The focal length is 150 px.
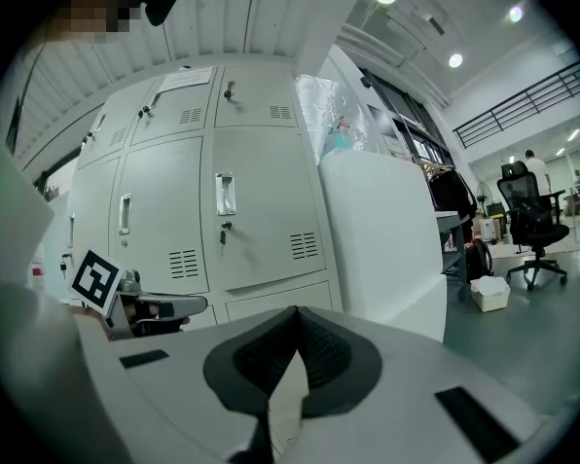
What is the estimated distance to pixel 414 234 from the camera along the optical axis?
421mm

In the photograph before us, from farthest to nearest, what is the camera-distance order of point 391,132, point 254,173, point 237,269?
point 391,132
point 254,173
point 237,269

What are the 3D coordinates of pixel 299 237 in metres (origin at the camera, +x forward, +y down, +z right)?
(0.373, 0.015, 0.024)

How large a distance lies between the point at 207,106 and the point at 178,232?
422mm

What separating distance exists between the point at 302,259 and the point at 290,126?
0.42m

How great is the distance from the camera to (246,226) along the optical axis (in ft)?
1.14

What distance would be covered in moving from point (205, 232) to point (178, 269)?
11.2cm

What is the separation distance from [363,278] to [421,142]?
4068mm

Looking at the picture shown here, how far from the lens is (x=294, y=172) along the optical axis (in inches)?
15.66

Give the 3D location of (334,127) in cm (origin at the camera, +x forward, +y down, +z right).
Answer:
(50.7, -42.3, 17.6)

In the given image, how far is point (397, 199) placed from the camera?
0.42m

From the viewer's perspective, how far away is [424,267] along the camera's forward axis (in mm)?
421

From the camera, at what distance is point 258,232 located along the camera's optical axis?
351 mm

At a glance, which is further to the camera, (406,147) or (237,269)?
(406,147)

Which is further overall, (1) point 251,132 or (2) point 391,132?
(2) point 391,132

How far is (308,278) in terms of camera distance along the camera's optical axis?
365mm

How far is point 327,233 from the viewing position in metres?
0.39

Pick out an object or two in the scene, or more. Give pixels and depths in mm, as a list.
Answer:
- lockers (226, 217): 339 mm
